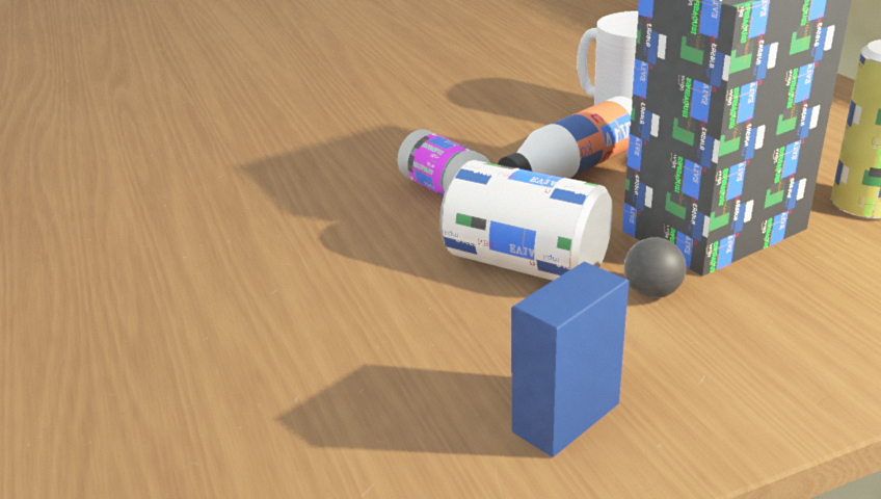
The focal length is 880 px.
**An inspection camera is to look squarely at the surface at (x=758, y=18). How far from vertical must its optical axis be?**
about 90 deg

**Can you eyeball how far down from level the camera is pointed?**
about 31 deg

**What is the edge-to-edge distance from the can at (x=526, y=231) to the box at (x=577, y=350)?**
about 8.5 centimetres

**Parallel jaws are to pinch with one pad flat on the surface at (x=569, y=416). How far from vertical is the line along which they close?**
about 90 deg

